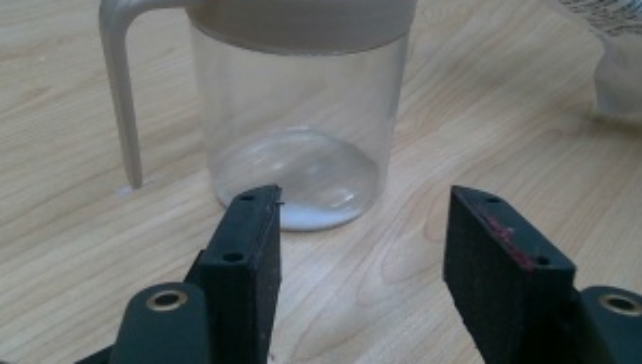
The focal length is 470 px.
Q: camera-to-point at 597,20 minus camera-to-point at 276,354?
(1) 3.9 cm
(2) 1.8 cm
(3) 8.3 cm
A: 3
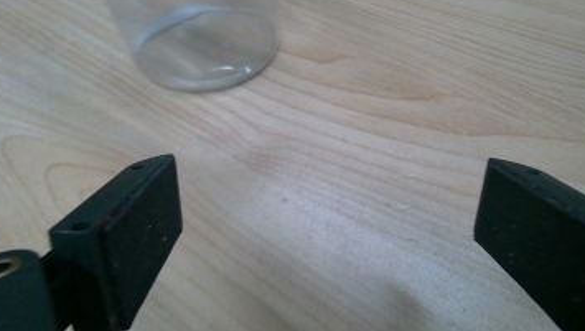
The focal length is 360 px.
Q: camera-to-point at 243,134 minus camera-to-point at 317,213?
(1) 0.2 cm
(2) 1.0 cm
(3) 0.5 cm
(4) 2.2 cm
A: 4
